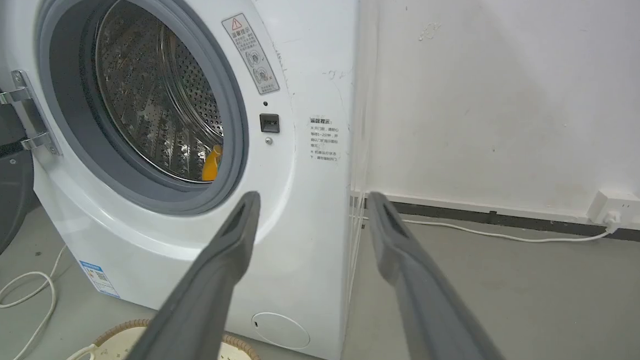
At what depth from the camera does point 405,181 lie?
866 millimetres

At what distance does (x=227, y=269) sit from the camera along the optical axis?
0.251 feet

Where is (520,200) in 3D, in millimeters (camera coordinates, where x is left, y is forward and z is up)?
(-585, 806, -60)

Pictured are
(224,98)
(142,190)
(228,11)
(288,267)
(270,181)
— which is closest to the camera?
(228,11)

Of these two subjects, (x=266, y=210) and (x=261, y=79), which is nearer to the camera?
(x=261, y=79)

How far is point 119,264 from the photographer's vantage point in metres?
0.525

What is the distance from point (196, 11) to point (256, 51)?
7.5 centimetres

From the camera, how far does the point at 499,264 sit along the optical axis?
734 mm

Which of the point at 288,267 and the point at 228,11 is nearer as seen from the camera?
the point at 228,11

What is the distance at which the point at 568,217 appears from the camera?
2.586ft

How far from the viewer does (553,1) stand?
23.10 inches

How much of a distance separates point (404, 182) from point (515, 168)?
297 millimetres

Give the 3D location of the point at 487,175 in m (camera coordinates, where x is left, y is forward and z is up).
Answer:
(-0.481, 0.796, 0.014)

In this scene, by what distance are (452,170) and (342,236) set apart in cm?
60.2

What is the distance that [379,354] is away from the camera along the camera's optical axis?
54.2 centimetres

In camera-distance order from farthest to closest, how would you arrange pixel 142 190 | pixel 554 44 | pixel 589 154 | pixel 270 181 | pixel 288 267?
pixel 589 154 → pixel 554 44 → pixel 142 190 → pixel 288 267 → pixel 270 181

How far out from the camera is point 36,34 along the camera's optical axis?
329 mm

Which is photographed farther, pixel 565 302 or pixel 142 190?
pixel 565 302

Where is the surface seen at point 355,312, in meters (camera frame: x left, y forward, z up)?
(-0.081, 0.620, -0.306)

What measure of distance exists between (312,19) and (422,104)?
1.941 ft

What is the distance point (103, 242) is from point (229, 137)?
0.399 metres

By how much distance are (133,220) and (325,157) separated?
15.84 inches

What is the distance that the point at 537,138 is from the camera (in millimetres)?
724
